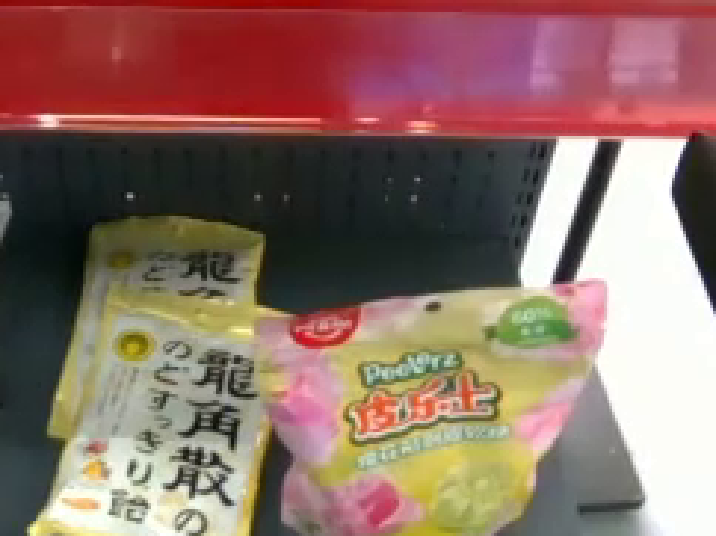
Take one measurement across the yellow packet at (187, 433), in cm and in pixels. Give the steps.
Physical span ≈ 11.8 cm
Edges: (86, 411), (265, 450)
Span in pixels = √((265 - 86)² + (450 - 411)²) = 183 px
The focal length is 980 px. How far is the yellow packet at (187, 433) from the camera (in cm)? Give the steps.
Distance = focal length · physical span / span in pixels = 980 · 11.8 / 183 = 63.2 cm
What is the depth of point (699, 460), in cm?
123.3
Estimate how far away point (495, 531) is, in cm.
60.5
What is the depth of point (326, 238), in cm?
76.2
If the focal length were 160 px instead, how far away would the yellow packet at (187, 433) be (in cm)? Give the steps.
Distance = focal length · physical span / span in pixels = 160 · 11.8 / 183 = 10.3 cm
